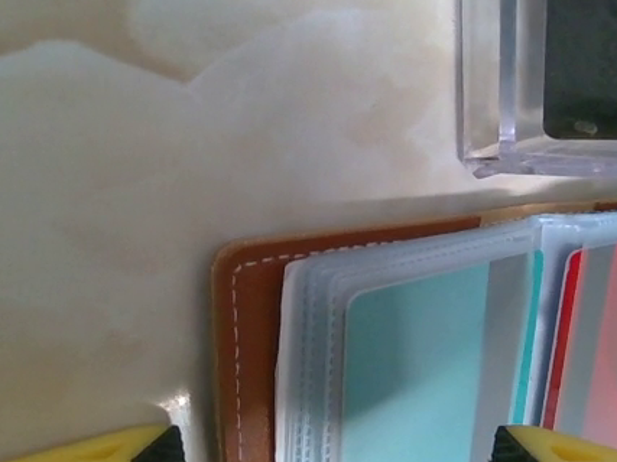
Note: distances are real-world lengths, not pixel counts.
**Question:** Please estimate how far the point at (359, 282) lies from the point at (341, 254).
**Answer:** roughly 6 millimeters

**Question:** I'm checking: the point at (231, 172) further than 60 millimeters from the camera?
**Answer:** yep

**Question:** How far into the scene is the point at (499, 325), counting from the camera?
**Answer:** roughly 115 millimeters

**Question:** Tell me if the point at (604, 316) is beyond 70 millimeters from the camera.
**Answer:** yep

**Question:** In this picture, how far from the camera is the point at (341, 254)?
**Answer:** roughly 97 millimeters

